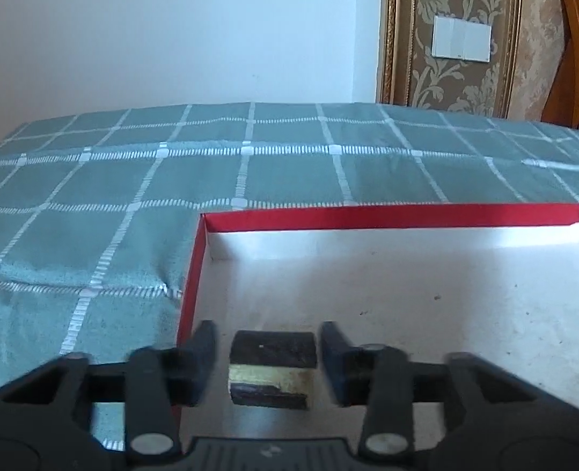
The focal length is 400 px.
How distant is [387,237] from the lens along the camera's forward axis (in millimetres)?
255

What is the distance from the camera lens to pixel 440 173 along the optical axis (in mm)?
375

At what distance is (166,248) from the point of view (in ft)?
0.861

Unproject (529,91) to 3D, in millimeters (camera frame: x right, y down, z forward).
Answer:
(683, -401, 926)

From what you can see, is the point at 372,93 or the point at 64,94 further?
the point at 372,93

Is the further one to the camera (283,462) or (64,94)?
(64,94)

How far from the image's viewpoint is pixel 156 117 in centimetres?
49.3

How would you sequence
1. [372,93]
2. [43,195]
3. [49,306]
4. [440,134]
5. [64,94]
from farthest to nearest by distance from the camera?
[372,93] → [64,94] → [440,134] → [43,195] → [49,306]

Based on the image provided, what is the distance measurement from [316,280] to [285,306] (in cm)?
2.8

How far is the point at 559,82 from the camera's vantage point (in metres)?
0.884

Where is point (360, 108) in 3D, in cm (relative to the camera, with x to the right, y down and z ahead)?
(10.0, -17.5, 52.7)

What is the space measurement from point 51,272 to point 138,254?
0.064 m

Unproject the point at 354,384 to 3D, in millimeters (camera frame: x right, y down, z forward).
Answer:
(17, 39, 98)

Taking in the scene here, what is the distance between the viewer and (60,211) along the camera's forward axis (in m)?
0.298

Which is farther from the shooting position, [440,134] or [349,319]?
[440,134]

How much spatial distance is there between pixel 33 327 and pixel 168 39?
61.8cm

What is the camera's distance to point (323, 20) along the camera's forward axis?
711 millimetres

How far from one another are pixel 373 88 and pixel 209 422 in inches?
28.50

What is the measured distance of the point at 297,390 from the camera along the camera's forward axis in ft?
0.479

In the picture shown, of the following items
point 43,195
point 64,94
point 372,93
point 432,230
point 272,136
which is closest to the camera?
point 432,230

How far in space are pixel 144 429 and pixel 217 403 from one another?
0.360ft

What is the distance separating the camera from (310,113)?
1.639ft

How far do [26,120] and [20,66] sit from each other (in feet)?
0.359
